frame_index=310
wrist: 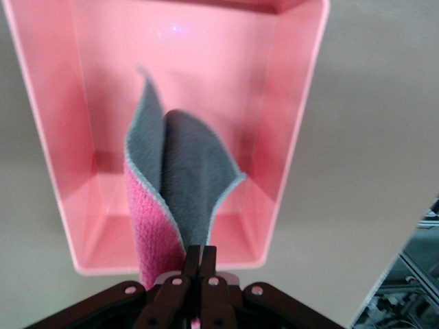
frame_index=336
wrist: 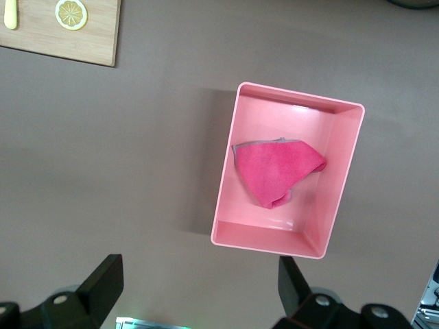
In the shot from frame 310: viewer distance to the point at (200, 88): 0.33 meters.
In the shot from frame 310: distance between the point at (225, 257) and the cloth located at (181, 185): 0.21 meters.
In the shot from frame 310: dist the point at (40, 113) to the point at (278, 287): 0.53 meters.
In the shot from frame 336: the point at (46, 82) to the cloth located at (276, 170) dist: 0.52 meters.
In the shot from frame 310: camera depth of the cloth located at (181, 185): 0.19 meters.
